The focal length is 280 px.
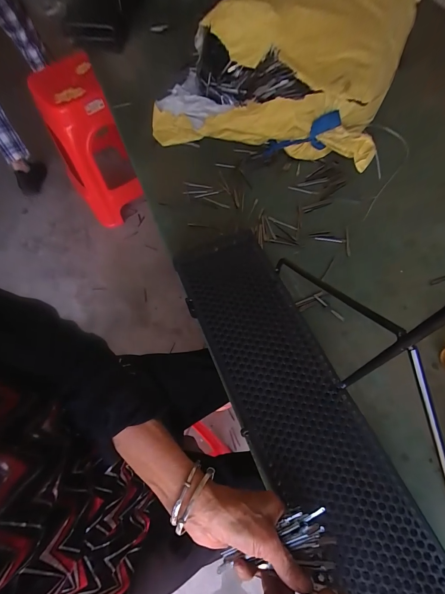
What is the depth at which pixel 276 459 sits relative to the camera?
0.31 metres

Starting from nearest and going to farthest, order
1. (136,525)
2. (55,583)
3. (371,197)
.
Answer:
(55,583), (136,525), (371,197)

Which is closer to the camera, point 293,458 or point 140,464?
point 140,464

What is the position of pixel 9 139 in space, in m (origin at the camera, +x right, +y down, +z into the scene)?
(-0.981, -0.697, 1.439)

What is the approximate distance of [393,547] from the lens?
0.847ft

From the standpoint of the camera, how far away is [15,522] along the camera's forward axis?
0.623ft

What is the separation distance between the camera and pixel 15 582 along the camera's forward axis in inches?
7.42

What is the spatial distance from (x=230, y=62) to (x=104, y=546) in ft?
2.81

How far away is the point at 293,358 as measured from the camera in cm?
38.3

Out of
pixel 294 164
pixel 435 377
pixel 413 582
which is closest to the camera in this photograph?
pixel 413 582

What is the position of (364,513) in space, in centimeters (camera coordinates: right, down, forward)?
(16.3, 25.0, 27.6)

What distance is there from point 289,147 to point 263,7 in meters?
0.23

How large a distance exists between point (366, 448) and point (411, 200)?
501mm

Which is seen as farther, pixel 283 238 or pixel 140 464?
pixel 283 238

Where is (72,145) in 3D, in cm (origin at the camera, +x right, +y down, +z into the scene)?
(-60.9, -59.0, 125.8)

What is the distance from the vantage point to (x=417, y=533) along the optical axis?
0.27 m

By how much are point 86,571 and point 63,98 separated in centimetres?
144.7

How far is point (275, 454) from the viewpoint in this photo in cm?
31.7

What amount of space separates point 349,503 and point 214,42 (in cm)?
85.0

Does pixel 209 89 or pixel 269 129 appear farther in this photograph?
pixel 209 89

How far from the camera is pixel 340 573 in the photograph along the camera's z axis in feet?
0.81

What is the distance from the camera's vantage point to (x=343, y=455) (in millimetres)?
305

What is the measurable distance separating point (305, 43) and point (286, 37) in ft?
0.12
